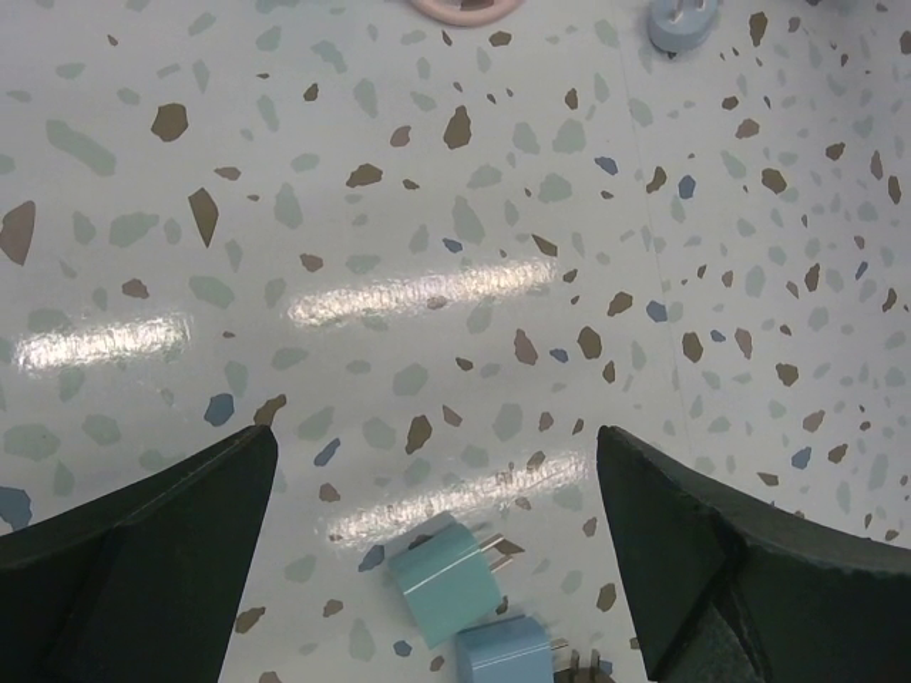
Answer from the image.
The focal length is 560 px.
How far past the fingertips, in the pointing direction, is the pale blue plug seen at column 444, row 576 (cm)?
1.1 centimeters.
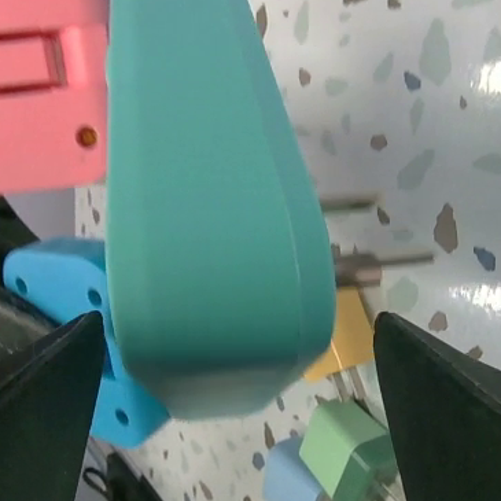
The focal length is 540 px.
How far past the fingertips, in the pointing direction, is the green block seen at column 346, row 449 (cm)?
1.6 centimeters.
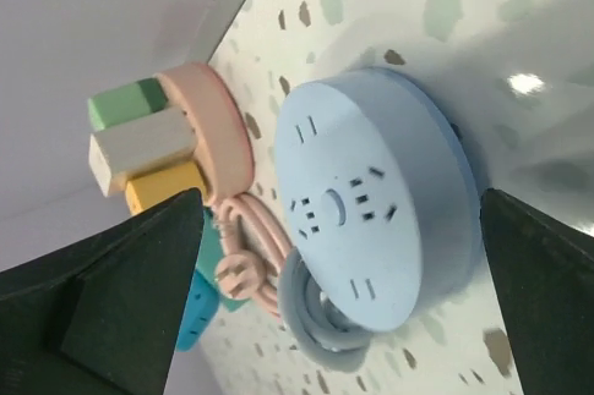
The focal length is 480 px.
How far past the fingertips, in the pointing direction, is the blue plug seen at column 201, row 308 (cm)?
6.2 centimeters.
